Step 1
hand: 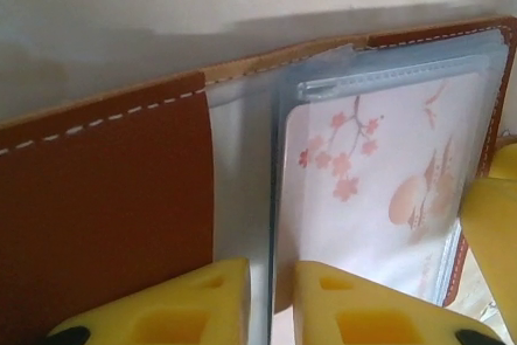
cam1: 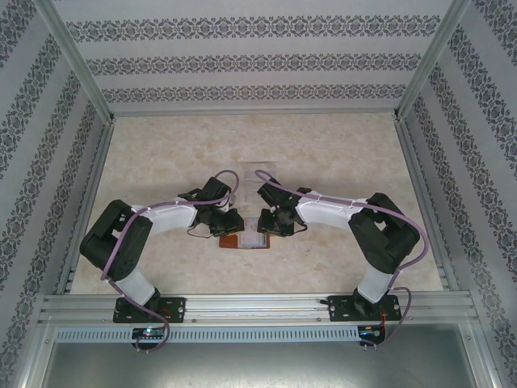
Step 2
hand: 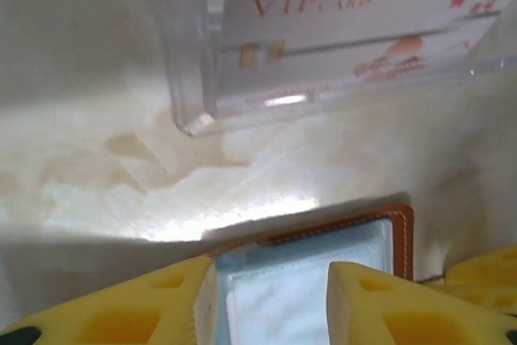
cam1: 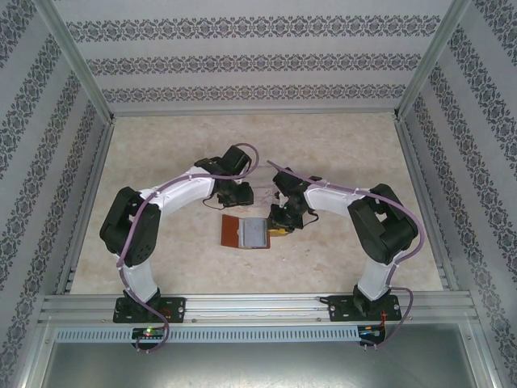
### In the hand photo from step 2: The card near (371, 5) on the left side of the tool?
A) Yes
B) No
B

